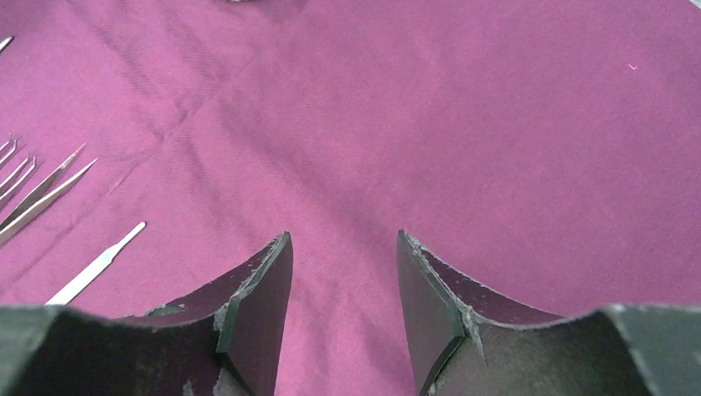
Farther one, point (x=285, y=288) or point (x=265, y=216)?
point (x=265, y=216)
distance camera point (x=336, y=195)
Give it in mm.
approximately 246 millimetres
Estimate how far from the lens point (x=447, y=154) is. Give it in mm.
approximately 245 millimetres
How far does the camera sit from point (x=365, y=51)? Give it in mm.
approximately 266 millimetres
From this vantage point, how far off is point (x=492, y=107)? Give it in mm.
approximately 249 millimetres
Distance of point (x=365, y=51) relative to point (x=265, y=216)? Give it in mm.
approximately 139 millimetres
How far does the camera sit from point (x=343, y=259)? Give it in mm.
approximately 236 millimetres
